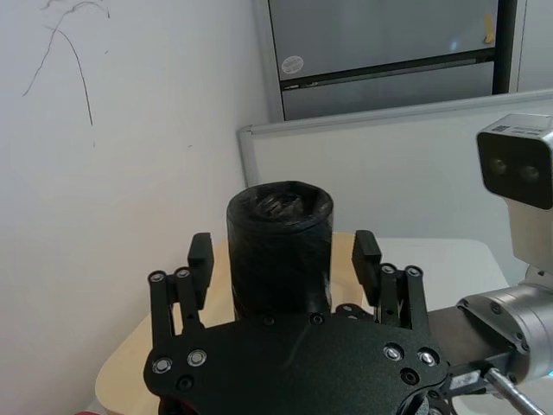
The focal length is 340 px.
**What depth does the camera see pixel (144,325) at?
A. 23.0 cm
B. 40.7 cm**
B

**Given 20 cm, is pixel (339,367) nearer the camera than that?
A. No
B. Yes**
B

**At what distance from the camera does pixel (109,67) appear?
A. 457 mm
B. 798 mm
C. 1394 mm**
A

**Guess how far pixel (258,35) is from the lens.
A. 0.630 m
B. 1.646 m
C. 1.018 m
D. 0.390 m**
C

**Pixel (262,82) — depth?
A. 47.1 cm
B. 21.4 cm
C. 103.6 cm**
C

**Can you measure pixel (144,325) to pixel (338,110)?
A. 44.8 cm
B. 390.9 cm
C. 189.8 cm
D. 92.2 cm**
D

